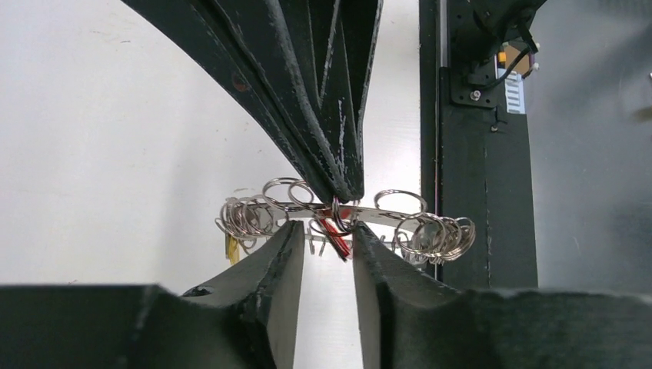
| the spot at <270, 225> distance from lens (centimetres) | 16.1 |
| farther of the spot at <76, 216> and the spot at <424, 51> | spot at <424, 51> |
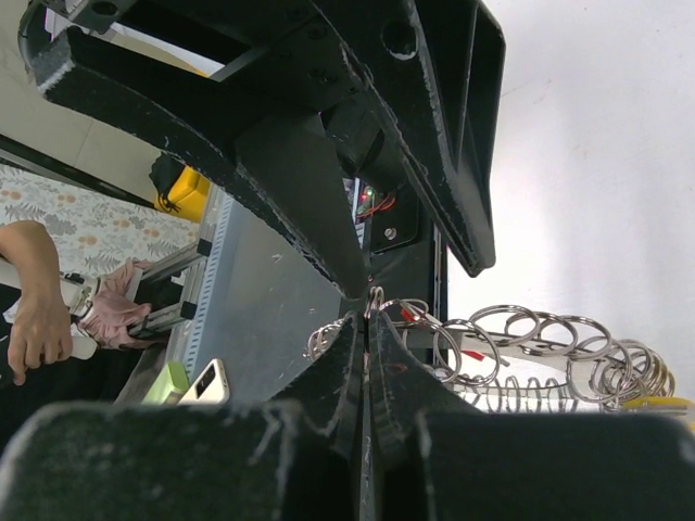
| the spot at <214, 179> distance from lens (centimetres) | 15.8 |
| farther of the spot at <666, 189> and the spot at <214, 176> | spot at <666, 189> |
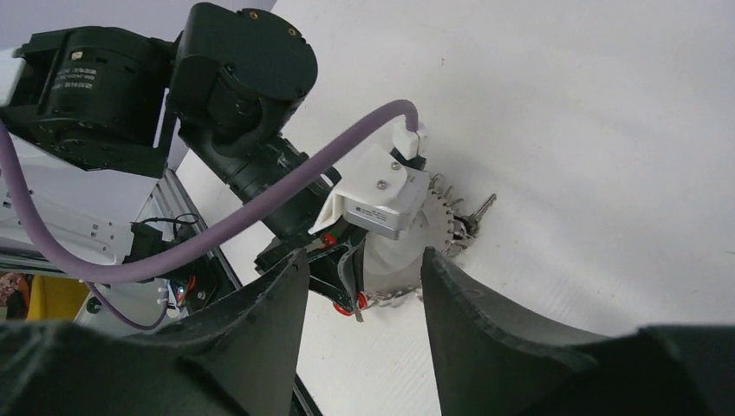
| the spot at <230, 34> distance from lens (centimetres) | 20.0 |
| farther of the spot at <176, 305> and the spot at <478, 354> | spot at <176, 305> |
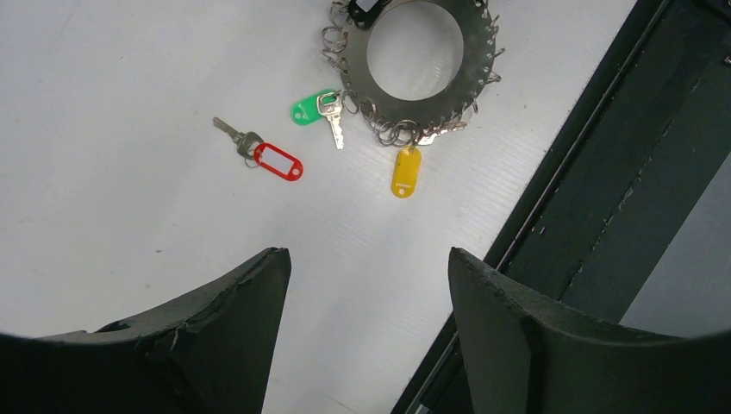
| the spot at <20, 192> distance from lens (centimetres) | 34.6 |
